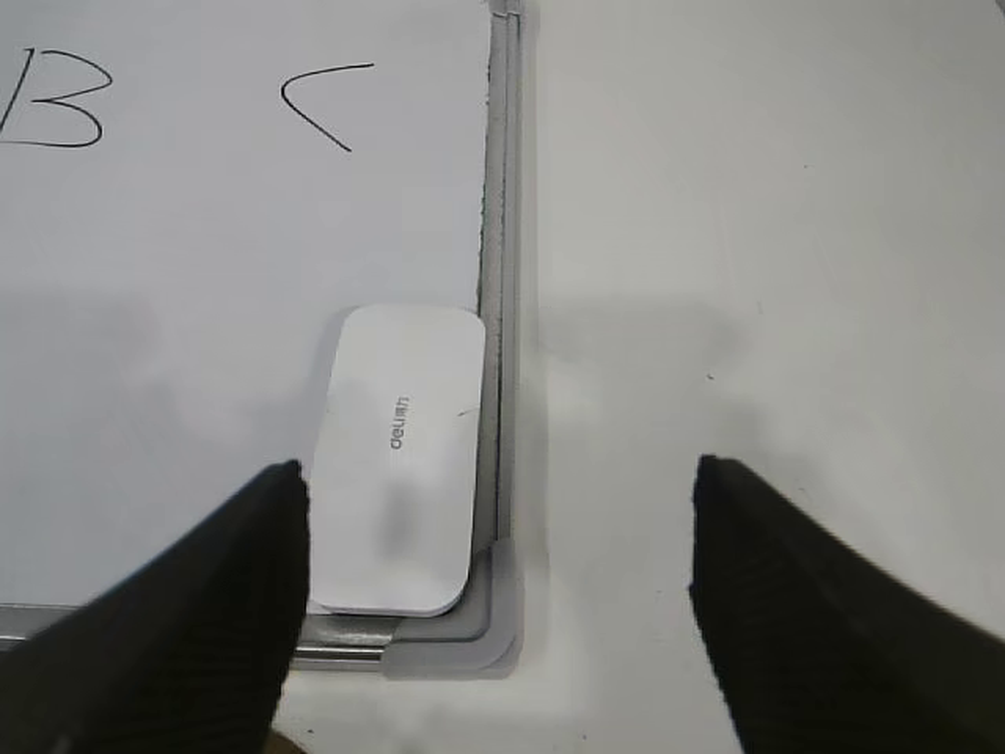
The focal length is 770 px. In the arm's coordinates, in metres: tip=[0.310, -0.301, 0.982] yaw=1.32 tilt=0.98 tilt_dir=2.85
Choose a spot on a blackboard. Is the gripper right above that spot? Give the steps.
Blackboard: pixel (236, 234)
Where the gripper would land: (462, 694)
Error right in the picture ≈ -0.119 m
Error up in the picture ≈ 0.219 m
Picture right, in the arm's axes = (cos(yaw), sin(yaw)) = (cos(1.32), sin(1.32)) = (0.248, 0.969)
Picture up, in the arm's axes = (-sin(yaw), cos(yaw)) = (-0.969, 0.248)
Move = error right × picture right + error up × picture up = -0.119 × (0.248, 0.969) + 0.219 × (-0.969, 0.248) = (-0.242, -0.061) m
Goal = tip + move = (0.310, -0.301) + (-0.242, -0.061) = (0.068, -0.362) m
Length of the move = √((-0.242)² + (-0.061)²) = 0.250 m
Lined up (within 0.02 m)? 0.250 ≥ 0.02, so no
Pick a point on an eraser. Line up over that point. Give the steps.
Eraser: pixel (398, 461)
Where the gripper would land: (462, 694)
Error right in the picture ≈ -0.027 m
Error up in the picture ≈ 0.076 m
Picture right, in the arm's axes = (cos(yaw), sin(yaw)) = (cos(1.32), sin(1.32)) = (0.248, 0.969)
Picture up, in the arm's axes = (-sin(yaw), cos(yaw)) = (-0.969, 0.248)
Move = error right × picture right + error up × picture up = -0.027 × (0.248, 0.969) + 0.076 × (-0.969, 0.248) = (-0.080, -0.007) m
Goal = tip + move = (0.310, -0.301) + (-0.080, -0.007) = (0.230, -0.308) m
Length of the move = √((-0.080)² + (-0.007)²) = 0.080 m
Lined up to begin with (within 0.02 m)? 0.080 ≥ 0.02, so no
